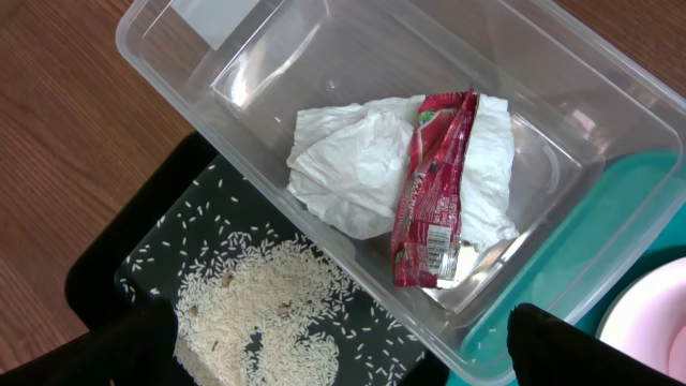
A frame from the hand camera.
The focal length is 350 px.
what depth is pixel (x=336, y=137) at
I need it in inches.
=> 9.3
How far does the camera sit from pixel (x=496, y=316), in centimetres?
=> 27.1
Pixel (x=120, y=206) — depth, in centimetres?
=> 32.6
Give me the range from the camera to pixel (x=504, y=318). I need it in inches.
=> 10.8
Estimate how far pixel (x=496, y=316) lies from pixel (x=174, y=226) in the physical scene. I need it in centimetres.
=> 28.4
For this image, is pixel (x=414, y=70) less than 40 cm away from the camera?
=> Yes.
